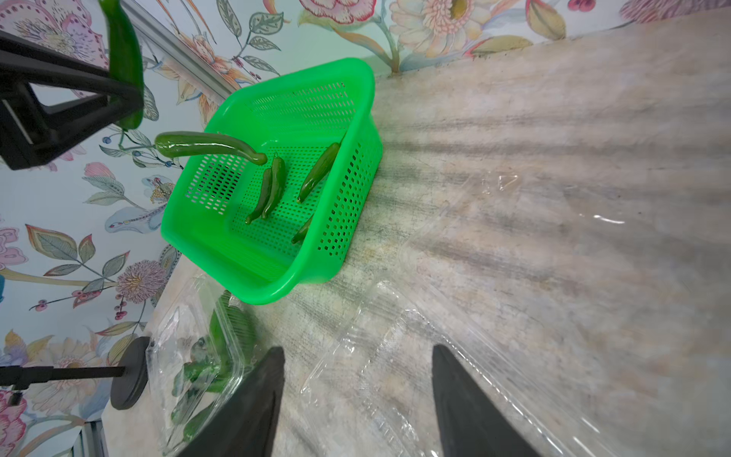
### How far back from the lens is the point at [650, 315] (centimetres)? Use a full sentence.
The range from the camera to the point at [650, 315] is 16.3 centimetres.

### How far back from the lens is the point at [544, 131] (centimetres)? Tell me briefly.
The depth of the point at [544, 131] is 23.9 centimetres.

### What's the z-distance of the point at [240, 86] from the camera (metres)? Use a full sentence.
The camera is separated from the point at [240, 86] by 0.593 metres.

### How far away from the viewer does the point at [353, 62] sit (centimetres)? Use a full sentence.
The distance between the lens and the point at [353, 62] is 28.1 centimetres.

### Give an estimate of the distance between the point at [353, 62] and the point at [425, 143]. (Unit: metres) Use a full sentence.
The segment joining the point at [353, 62] and the point at [425, 143] has a length of 0.118 metres.

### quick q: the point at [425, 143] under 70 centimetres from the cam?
yes

